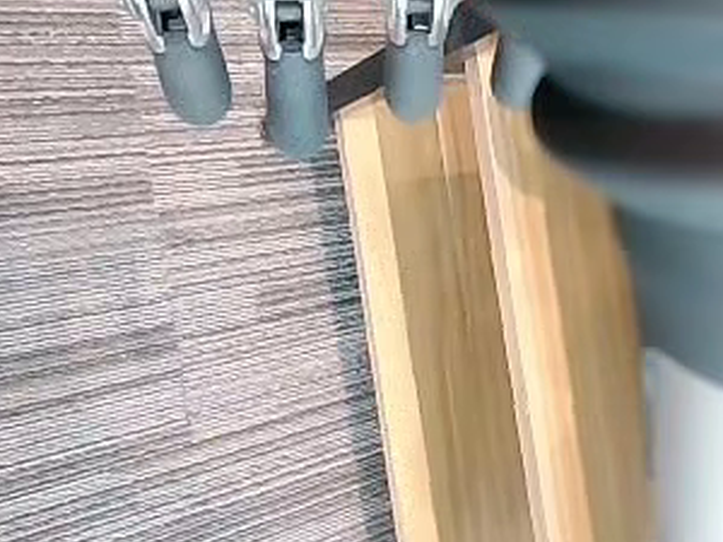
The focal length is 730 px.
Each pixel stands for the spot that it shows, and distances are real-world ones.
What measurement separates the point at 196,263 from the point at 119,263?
0.200 ft

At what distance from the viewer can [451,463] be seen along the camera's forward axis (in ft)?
1.934

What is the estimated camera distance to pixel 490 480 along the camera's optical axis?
0.606 metres

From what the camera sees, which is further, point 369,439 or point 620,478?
point 369,439

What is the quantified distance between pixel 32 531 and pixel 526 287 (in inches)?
15.78

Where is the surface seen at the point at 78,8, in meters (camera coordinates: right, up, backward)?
(-0.216, 0.200, -0.547)

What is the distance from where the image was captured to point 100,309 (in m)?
0.560

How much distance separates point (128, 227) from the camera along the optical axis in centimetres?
56.9

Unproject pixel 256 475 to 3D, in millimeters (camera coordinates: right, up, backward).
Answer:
(-88, -172, -624)

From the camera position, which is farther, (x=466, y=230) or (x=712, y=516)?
(x=466, y=230)

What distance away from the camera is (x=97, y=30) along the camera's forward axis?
1.819 ft

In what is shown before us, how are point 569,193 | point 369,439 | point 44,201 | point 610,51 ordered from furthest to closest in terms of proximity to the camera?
point 369,439 > point 44,201 > point 569,193 > point 610,51

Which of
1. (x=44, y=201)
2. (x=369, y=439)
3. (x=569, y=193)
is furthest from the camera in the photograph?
(x=369, y=439)

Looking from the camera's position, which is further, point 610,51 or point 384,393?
point 384,393

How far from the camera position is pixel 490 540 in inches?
23.85

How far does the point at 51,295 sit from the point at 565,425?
0.374m

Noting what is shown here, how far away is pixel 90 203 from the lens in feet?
1.821

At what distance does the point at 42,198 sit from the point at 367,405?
1.085 ft

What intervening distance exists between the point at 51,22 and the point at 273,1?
1.548 ft

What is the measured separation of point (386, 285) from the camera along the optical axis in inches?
22.35

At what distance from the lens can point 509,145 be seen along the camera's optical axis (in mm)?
392

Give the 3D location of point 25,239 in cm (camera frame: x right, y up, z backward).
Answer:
(-24.6, 2.3, -53.3)

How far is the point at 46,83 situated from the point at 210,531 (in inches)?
14.76
